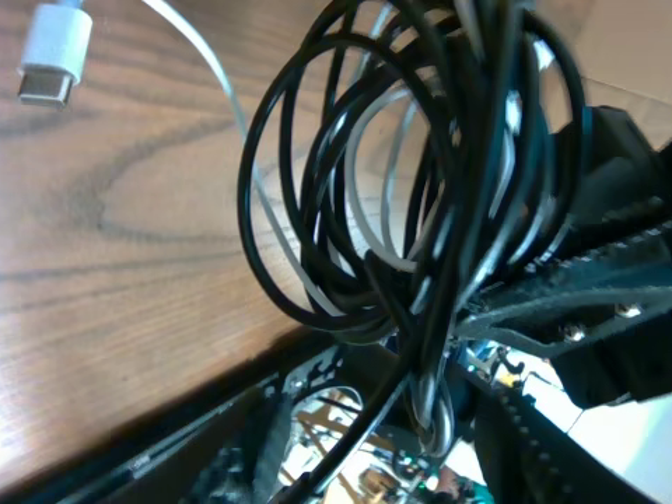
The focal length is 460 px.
[INFO] the spot at pixel (510, 170) camera distance: 0.096 meters
[INFO] the spot at pixel (34, 237) or the spot at pixel (661, 384) in front: the spot at pixel (661, 384)
[INFO] line length the spot at pixel (52, 142) to the spot at pixel (34, 237): 0.041 meters
